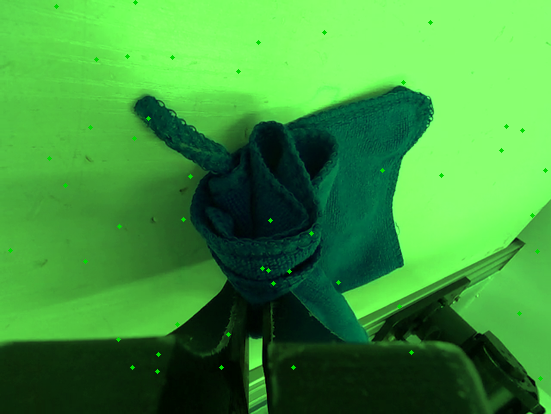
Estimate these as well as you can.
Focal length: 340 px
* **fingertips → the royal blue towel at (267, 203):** 50 mm
